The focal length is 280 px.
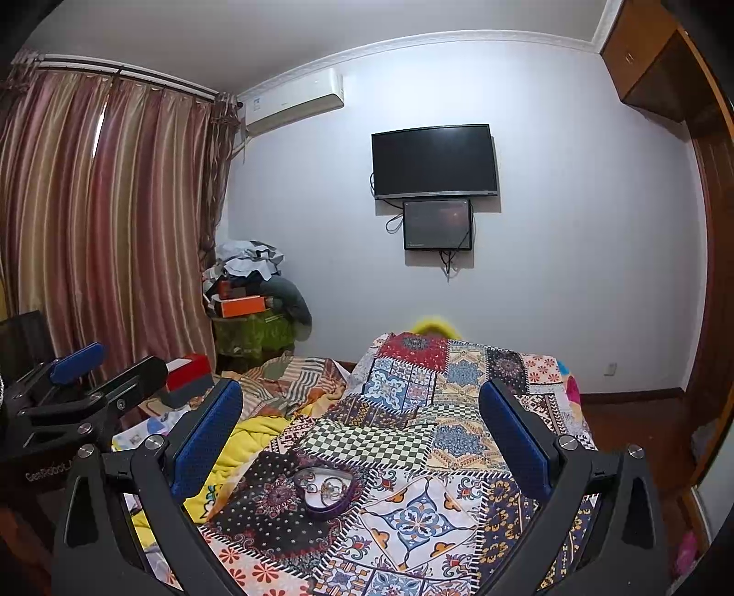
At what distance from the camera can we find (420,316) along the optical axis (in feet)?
5.638

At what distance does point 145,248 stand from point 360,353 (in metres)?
1.657

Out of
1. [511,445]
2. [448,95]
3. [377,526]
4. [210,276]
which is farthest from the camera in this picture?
[210,276]

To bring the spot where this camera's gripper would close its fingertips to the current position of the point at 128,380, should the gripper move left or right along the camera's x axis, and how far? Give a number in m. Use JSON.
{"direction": "left", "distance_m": 0.107}

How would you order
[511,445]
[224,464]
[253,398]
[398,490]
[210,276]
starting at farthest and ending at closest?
[210,276], [253,398], [224,464], [398,490], [511,445]

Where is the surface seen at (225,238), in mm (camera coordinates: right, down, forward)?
(-1126, -555, 2185)

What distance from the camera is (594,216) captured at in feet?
3.813

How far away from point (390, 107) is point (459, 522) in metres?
2.022

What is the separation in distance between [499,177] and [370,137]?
848mm

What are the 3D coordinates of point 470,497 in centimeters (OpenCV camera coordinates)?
(18.3, 31.5, 35.5)

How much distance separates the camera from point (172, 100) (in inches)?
56.24

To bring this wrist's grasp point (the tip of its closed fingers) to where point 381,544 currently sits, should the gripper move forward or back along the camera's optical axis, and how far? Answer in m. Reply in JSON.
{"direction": "forward", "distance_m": 0.165}

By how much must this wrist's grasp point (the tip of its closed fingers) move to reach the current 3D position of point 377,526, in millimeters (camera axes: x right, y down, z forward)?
(29, 299, 199)

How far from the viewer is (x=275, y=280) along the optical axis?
179.9cm

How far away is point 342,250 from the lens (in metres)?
1.838

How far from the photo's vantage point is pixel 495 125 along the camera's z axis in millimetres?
1300

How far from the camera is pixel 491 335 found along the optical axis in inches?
61.64

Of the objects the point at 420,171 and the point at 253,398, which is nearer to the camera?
the point at 253,398

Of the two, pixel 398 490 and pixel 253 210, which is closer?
pixel 398 490

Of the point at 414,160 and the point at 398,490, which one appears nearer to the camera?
the point at 398,490

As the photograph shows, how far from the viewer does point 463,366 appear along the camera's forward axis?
89.1 centimetres

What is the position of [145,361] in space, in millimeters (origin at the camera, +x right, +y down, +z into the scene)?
(-105, 29, 109)

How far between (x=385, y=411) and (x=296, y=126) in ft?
6.673

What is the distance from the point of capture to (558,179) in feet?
4.001

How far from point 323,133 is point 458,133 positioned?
938mm

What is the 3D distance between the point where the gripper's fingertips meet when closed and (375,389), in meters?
0.708

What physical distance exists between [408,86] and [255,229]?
1564mm
